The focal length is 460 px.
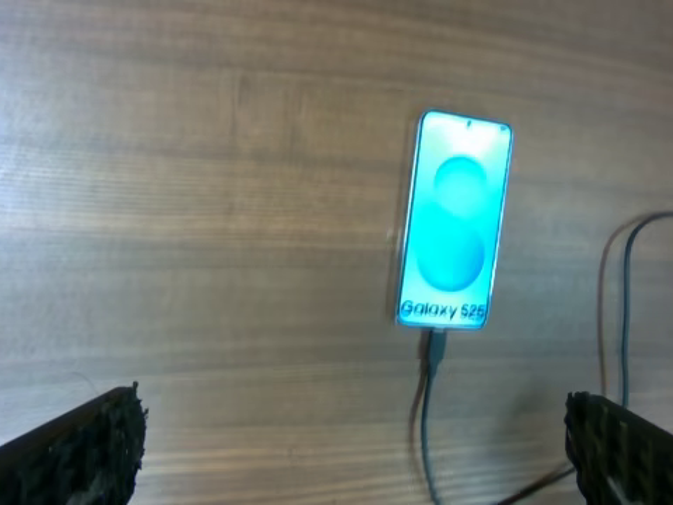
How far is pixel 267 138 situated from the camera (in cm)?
28.6

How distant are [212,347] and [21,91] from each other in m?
0.18

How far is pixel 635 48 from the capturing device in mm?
339

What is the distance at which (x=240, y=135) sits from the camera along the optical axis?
0.28 metres

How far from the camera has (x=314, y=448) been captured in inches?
12.38

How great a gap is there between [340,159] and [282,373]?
146 mm

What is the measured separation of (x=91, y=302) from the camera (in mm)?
274

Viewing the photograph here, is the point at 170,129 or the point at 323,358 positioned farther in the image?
the point at 323,358

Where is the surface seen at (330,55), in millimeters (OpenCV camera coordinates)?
(-4, -125, 290)

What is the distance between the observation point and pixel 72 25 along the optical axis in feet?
0.85

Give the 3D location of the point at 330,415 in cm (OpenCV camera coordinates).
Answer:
(-0.4, 11.3, 31.4)

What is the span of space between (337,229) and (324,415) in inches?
5.06

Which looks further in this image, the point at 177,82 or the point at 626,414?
the point at 177,82

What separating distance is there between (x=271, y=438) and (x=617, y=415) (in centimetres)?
26.4

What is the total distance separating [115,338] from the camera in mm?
279

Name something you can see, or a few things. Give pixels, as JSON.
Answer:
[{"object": "thin black charger cable", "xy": [426, 408]}]

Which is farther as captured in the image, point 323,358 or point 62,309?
point 323,358

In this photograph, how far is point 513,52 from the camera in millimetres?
316
